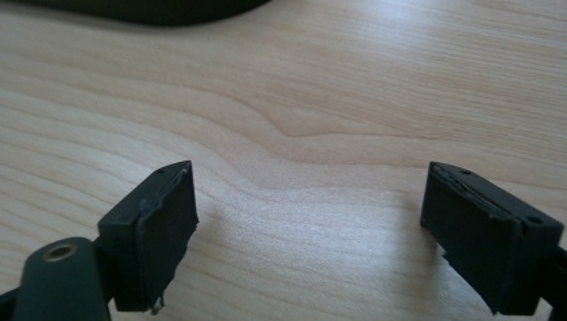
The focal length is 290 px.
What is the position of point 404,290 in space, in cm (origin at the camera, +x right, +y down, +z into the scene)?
(3.9, 4.2, 9.4)

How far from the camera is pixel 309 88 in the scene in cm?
13.3

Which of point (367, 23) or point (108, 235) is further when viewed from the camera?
point (367, 23)

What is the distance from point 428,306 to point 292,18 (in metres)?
0.143

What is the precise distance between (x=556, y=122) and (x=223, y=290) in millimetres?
146

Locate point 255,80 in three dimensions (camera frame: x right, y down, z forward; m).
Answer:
(-0.013, -0.037, 0.137)

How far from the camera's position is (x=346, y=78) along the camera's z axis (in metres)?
0.134

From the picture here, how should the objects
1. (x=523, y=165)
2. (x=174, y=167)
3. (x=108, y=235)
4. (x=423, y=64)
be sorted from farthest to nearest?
1. (x=423, y=64)
2. (x=523, y=165)
3. (x=174, y=167)
4. (x=108, y=235)

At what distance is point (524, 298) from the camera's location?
0.204ft

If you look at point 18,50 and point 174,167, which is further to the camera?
point 18,50

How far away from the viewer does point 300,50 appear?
0.471ft

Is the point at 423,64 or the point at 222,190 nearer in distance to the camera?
the point at 222,190

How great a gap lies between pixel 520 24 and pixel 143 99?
186 millimetres

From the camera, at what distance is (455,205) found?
74 mm

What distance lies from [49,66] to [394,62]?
0.172 m

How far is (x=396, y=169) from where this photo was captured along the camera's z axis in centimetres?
11.3

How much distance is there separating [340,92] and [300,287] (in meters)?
0.083

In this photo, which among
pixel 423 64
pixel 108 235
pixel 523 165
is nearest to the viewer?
pixel 108 235

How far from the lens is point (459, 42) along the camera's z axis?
141 millimetres

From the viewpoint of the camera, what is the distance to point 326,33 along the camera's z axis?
148 millimetres

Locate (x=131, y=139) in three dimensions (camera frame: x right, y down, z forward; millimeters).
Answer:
(-65, -9, 126)

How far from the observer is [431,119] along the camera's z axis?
0.401ft

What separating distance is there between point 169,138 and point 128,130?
2.0 centimetres
